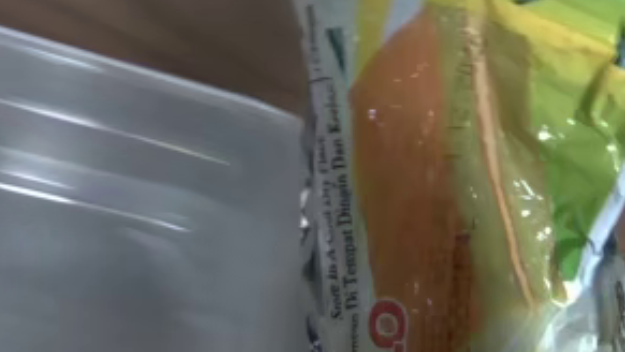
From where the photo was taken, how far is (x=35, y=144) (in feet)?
0.901

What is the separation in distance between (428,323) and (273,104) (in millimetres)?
237

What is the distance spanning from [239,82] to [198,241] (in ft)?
0.253

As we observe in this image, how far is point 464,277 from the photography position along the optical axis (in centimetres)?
9.1

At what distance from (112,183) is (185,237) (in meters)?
0.036

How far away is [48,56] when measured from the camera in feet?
0.950

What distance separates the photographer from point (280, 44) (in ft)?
1.083

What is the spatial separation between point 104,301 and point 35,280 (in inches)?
1.00

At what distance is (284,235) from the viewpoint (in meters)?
0.296

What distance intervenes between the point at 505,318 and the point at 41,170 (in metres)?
0.223

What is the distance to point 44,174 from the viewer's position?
0.271 m

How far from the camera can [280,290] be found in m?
0.284

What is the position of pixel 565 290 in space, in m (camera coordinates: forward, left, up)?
(0.093, -0.035, -0.016)

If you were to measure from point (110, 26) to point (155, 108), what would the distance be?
4.1 centimetres

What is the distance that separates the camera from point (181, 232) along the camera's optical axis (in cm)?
28.1

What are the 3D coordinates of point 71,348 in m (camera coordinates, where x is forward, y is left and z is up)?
(0.252, 0.087, -0.063)

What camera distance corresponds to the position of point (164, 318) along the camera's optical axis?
26.7cm

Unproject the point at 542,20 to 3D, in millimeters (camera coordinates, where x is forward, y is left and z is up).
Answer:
(104, -35, 23)
